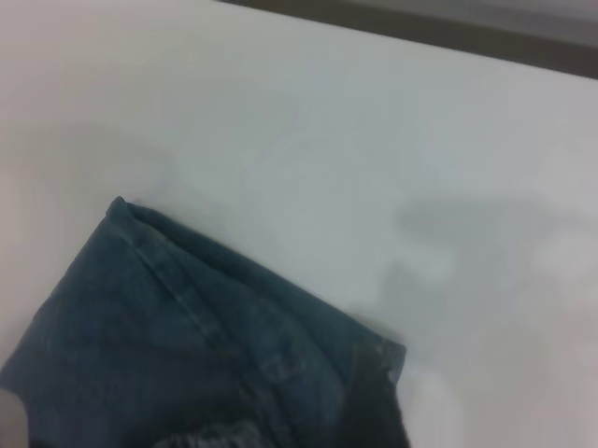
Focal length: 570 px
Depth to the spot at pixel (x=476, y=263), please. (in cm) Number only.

38.7

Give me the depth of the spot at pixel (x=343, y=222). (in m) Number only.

0.396

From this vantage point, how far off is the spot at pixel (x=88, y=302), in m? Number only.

0.380

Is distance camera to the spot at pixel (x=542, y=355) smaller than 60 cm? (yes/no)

yes

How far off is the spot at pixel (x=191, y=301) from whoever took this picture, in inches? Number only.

14.7

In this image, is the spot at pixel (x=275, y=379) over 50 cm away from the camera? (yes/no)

no

